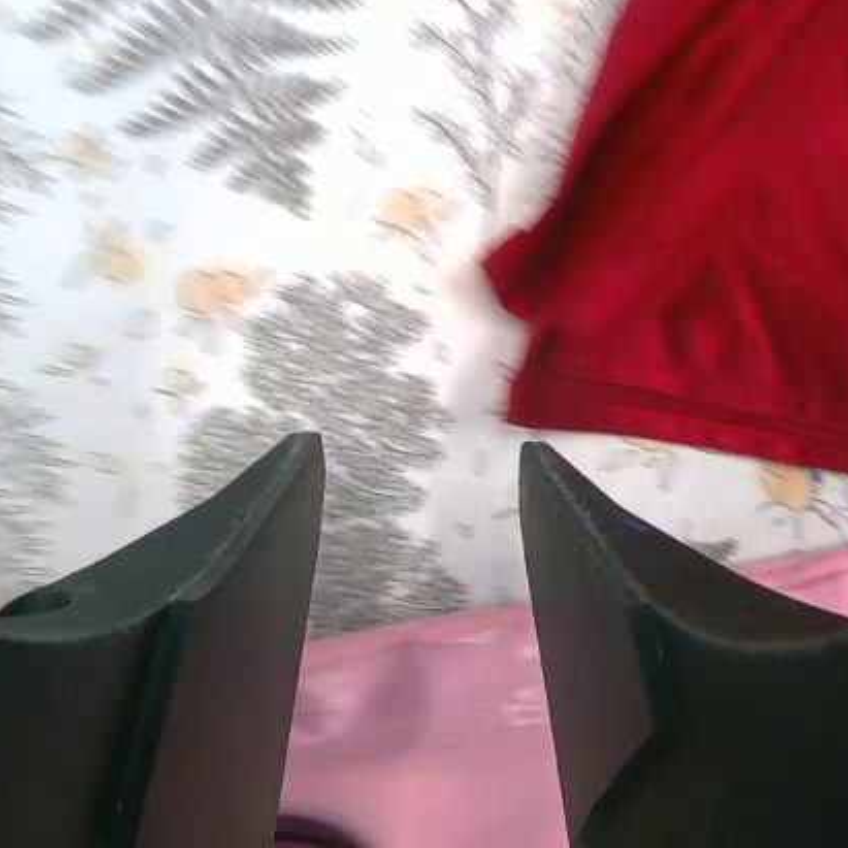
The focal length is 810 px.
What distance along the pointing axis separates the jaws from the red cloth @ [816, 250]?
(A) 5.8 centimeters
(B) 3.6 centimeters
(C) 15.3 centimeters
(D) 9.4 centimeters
(D) 9.4 centimeters
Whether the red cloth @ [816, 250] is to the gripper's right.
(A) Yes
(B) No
(A) Yes
